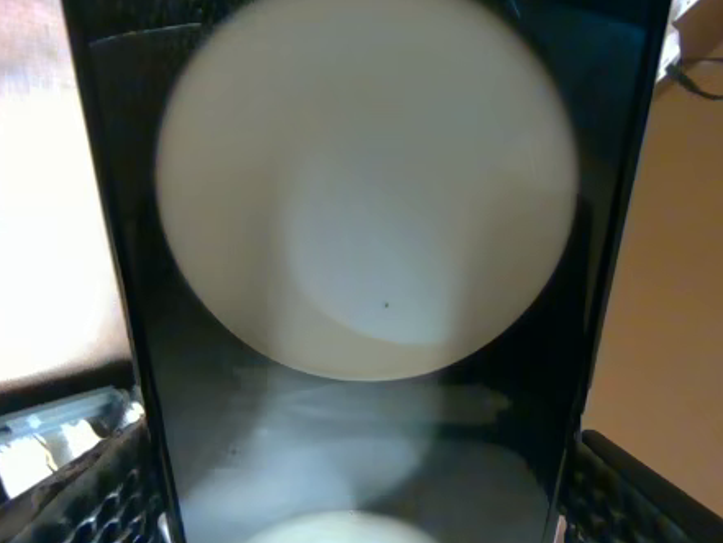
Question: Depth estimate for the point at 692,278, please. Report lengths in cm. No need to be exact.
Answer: 77 cm

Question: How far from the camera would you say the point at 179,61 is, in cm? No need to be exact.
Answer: 7 cm

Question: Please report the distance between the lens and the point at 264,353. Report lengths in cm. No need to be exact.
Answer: 8 cm

